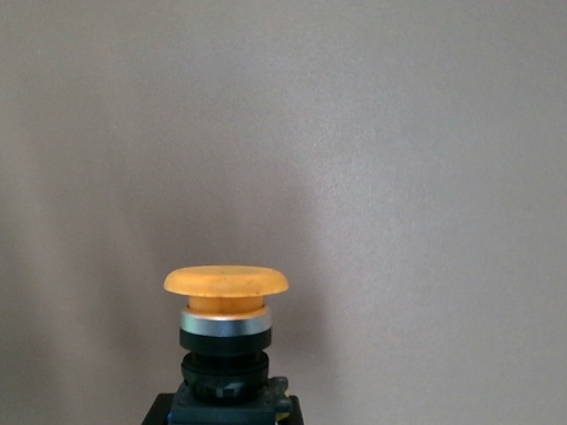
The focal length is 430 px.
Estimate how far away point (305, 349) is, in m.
0.218
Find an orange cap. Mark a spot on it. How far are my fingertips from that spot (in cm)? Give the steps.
Where the fingertips would meet: pixel (230, 421), depth ≈ 16.4 cm
Orange cap: pixel (227, 282), depth ≈ 12.8 cm
Forward = object depth − fingertip depth = 12.8 − 16.4 = -3.6 cm
Right of the fingertips ≈ 0.2 cm
Down from the fingertips ≈ -5.5 cm
Straight-line distance = √(forward² + right² + down²) = √((-3.6)² + 0.2² + (-5.5)²) = 6.6 cm
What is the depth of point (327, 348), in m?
0.217
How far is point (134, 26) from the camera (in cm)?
20.2
